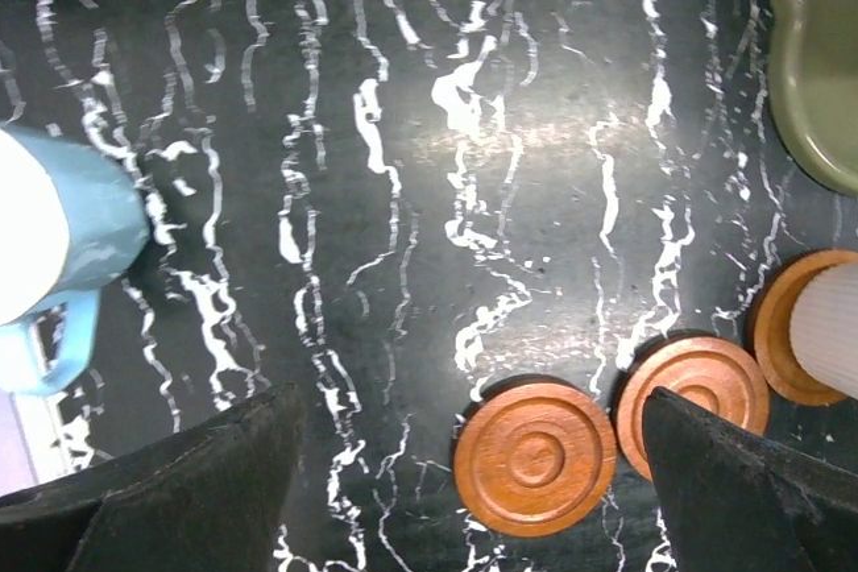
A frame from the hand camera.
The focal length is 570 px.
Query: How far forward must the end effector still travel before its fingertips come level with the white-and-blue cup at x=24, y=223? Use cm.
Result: 8.1
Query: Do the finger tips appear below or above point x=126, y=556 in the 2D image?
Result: above
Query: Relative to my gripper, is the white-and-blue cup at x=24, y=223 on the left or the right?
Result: left
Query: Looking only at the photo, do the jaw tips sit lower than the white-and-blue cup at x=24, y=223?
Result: yes
